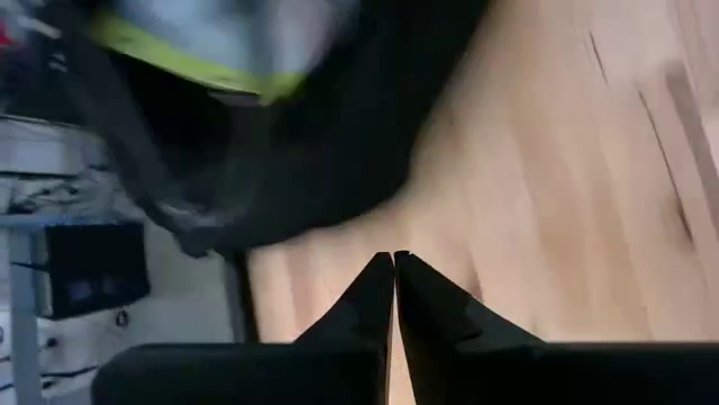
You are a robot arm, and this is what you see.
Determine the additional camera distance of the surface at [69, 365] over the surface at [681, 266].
2.70 meters
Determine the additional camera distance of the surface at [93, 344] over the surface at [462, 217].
2.41 meters
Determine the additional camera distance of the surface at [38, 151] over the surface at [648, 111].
2.32 meters
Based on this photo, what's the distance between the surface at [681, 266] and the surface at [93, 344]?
3.43 meters
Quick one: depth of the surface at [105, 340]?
2.57 meters
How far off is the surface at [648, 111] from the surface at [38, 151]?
3.37 meters
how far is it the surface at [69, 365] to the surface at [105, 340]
0.69 meters
